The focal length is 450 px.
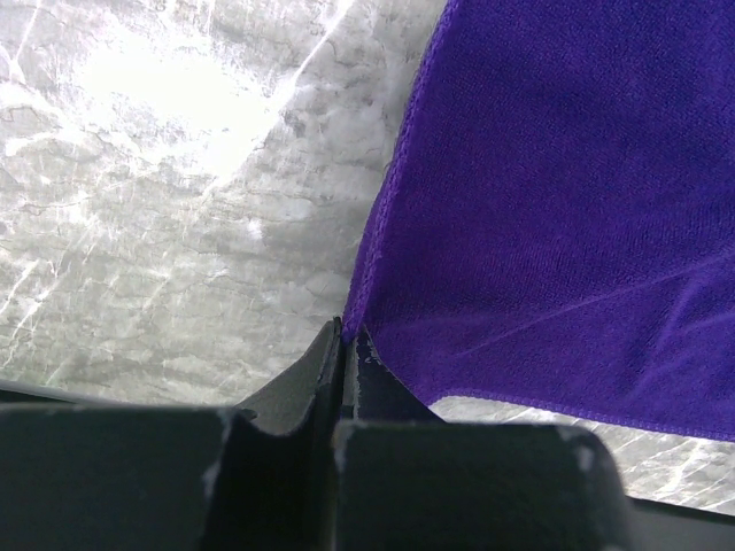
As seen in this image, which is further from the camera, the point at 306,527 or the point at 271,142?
the point at 271,142

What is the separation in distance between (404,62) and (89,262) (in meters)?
0.132

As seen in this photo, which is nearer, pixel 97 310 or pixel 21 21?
pixel 21 21

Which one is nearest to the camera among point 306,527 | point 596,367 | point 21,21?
point 306,527

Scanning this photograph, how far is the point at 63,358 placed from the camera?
0.187 meters

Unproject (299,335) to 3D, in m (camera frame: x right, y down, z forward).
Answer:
(-0.028, 0.024, 0.190)

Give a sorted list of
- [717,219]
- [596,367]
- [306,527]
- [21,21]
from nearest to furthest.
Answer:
[306,527] → [21,21] → [717,219] → [596,367]

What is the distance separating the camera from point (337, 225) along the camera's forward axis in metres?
0.165

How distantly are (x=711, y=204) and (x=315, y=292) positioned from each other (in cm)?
15.2

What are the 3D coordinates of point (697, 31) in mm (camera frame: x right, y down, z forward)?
(101, -75, 136)

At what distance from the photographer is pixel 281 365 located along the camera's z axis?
0.199 meters

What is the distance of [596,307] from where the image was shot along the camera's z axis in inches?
7.35

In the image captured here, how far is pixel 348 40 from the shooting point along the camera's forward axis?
133 mm

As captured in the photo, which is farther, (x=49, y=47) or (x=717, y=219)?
(x=717, y=219)

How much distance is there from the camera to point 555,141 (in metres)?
0.151

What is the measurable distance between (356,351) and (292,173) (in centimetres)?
7.1

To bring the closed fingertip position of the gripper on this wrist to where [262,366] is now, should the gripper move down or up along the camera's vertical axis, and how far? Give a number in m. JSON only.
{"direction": "down", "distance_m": 0.021}

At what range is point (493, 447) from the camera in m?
0.032

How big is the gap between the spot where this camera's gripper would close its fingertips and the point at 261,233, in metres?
0.049

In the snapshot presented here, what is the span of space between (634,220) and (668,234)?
15mm

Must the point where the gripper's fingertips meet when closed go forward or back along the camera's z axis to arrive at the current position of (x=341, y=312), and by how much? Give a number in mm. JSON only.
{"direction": "forward", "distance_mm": 36}

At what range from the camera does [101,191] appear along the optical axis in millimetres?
151

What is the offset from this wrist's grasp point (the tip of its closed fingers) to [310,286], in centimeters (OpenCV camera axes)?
(-1.6, -1.5, 2.8)

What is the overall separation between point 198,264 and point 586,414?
0.194m

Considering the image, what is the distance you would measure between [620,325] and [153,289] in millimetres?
195

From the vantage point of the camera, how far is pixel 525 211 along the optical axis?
16.3 cm

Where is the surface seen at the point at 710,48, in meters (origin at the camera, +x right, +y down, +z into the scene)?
(0.107, -0.071, 0.138)
